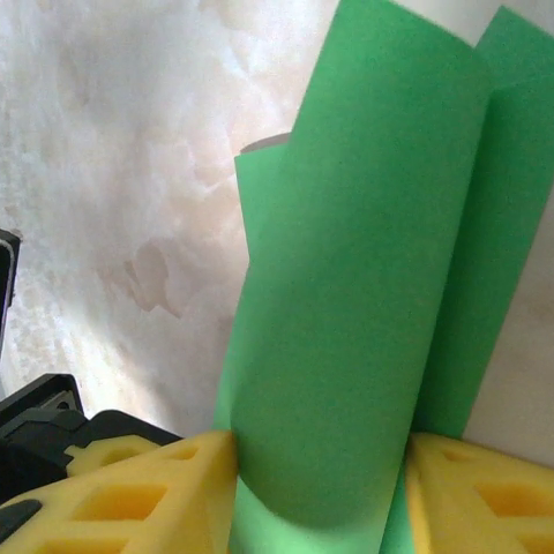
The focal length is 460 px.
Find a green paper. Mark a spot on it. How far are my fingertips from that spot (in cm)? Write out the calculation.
Where the fingertips would meet: pixel (327, 453), depth: about 9.3 cm
Green paper: pixel (330, 339), depth: about 7.3 cm
Forward = object depth - fingertip depth = 7.3 - 9.3 = -2.0 cm
Right of the fingertips: about 0.0 cm
Down from the fingertips: about -2.6 cm
Distance = sqrt(forward^2 + right^2 + down^2) = sqrt((-2.0)^2 + 0.0^2 + (-2.6)^2) = 3.3 cm
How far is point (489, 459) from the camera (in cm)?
7.6
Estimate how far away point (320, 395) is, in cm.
7.6
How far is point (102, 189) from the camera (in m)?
0.186
